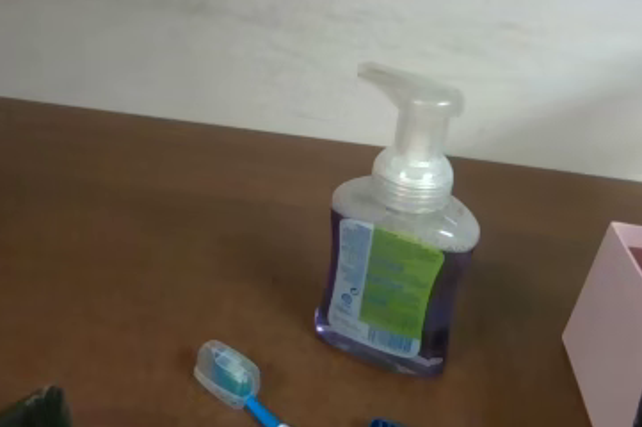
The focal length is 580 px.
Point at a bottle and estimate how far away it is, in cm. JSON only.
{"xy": [406, 230], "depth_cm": 29.1}
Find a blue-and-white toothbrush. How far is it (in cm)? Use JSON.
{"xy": [228, 378], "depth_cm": 29.9}
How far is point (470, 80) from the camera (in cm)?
59.5
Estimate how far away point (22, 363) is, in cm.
30.9
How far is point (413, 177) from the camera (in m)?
0.288
